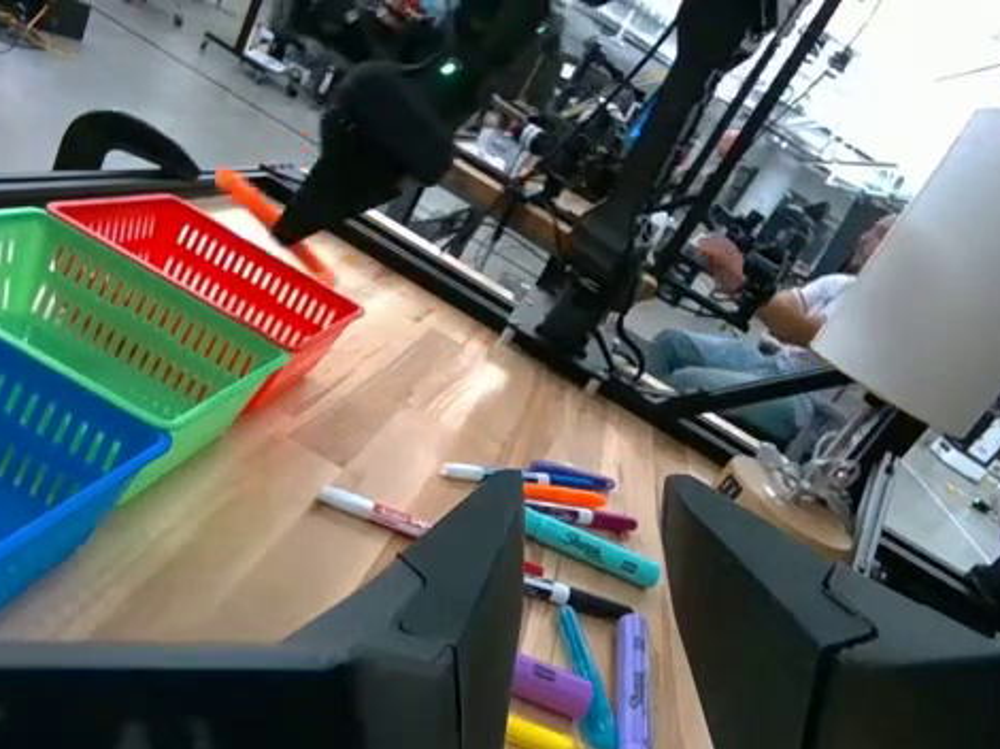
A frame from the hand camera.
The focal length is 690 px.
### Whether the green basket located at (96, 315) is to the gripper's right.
No.

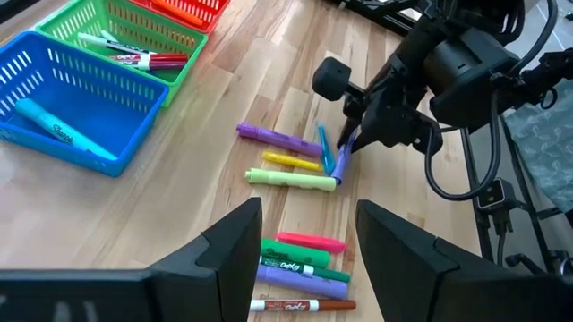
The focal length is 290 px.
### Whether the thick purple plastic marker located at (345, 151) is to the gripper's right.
Yes.

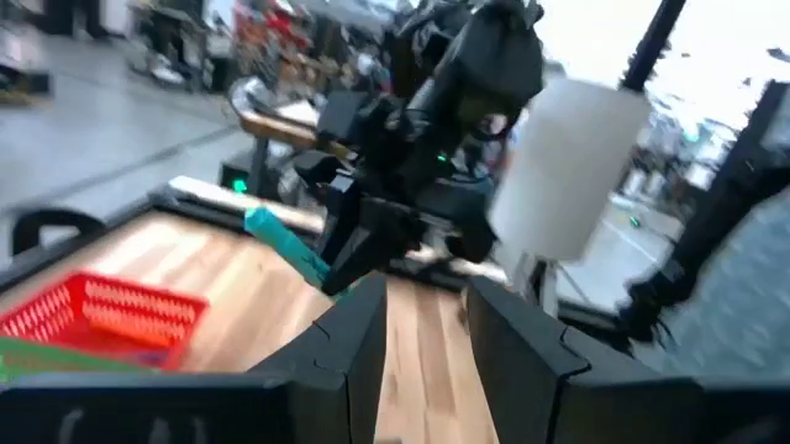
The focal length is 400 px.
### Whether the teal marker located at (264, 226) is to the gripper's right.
No.

